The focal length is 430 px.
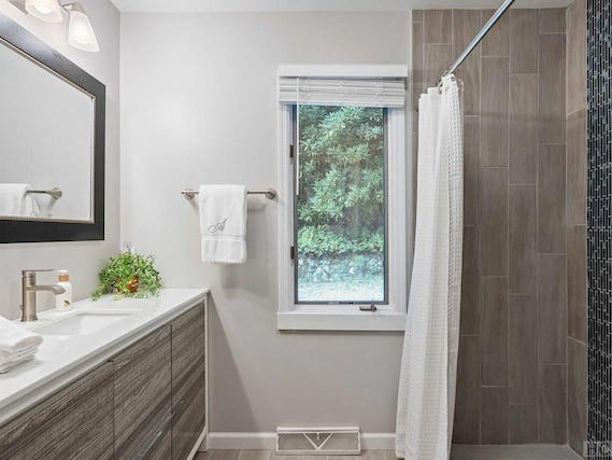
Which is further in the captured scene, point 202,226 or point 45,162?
point 202,226

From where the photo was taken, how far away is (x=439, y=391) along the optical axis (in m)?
1.92

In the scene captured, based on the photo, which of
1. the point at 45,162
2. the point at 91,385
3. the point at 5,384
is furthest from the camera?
the point at 45,162

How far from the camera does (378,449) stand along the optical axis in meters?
2.34

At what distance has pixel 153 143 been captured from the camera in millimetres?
2400

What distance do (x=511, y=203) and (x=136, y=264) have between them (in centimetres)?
204

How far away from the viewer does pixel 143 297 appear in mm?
2078

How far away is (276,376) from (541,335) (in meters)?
1.48

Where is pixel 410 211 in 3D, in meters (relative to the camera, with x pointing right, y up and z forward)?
(0.58, 0.10, 2.35)

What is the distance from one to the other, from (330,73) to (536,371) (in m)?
1.98

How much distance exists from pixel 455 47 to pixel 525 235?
1096 millimetres

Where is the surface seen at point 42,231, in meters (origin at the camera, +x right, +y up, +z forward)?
(-1.05, 0.00, 1.70)

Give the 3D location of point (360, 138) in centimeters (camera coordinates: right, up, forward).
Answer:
(31, 52, 240)

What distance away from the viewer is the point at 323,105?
91.2 inches

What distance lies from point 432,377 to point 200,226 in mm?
1368

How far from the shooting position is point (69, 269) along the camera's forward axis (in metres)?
1.93

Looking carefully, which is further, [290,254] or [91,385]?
[290,254]

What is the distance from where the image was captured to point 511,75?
2.34 m

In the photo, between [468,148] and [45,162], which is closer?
[45,162]

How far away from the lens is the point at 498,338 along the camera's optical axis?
2.34 metres

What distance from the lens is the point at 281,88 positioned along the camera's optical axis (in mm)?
2312

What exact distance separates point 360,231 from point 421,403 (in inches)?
37.1

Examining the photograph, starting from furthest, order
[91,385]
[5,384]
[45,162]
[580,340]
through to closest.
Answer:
[580,340] > [45,162] > [91,385] > [5,384]
